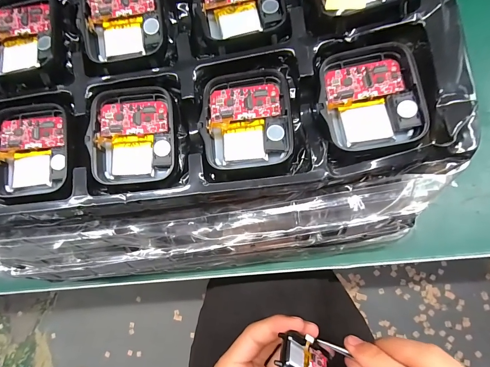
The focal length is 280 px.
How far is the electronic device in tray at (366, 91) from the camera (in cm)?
11.5
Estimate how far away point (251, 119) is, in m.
0.117
